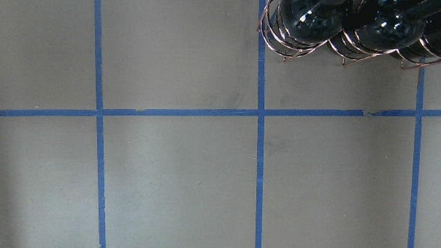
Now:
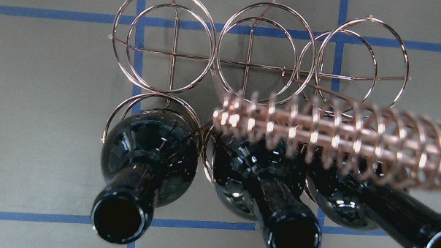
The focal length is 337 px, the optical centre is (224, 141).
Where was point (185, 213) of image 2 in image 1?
[304, 103]
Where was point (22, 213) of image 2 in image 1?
[175, 110]
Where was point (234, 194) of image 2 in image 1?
[382, 24]
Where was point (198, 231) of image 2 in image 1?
[315, 119]
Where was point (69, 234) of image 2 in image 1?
[211, 125]
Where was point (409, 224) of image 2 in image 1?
out of view
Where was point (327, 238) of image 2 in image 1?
[426, 120]
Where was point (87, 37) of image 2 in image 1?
out of view
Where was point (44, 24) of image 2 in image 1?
out of view
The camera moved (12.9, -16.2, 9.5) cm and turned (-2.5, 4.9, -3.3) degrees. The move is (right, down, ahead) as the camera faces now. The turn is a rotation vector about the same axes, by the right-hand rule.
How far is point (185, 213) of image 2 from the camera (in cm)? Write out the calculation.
Same point in image 1: (304, 103)
Lens distortion: small
Without the rotation = (304, 103) rotated by (2.5, -4.9, 3.3) degrees = (277, 93)
Parallax in y = 93 - 213 = -120 px
Pixels from centre = 93 - 141 = -48 px
Depth = (focal length * move down - pixels from centre * move ahead) / parallax = (337 * (-16.2) - (-48) * 9.5) / (-120) = (-5459.4 - (-456)) / (-120) = -5003.4 / (-120) = 41.7 cm
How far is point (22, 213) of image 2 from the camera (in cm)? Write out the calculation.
Same point in image 1: (175, 110)
Lens distortion: small
Without the rotation = (175, 110) rotated by (2.5, -4.9, 3.3) degrees = (147, 91)
Parallax in x = 147 - 22 = 125 px
Pixels from centre = 147 - 224 = -77 px
Depth = (focal length * move right - pixels from centre * move ahead) / parallax = (337 * 12.9 - (-77) * 9.5) / 125 = (4347.3 - (-731.5)) / 125 = 5078.8 / 125 = 40.6 cm
